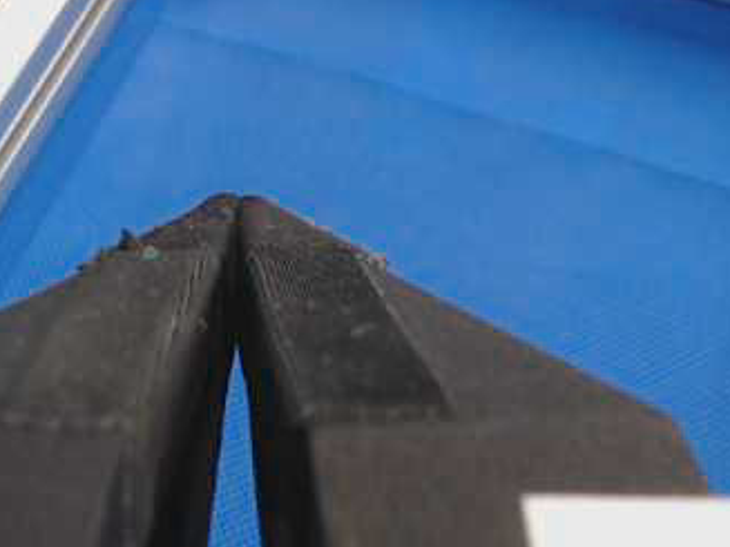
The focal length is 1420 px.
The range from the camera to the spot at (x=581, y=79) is 32.2 centimeters.
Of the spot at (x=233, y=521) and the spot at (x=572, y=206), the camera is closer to the spot at (x=233, y=521).
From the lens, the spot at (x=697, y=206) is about 30.4 centimeters away.
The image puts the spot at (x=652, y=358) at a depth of 28.0 centimeters.
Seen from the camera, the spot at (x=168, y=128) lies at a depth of 29.7 centimeters.
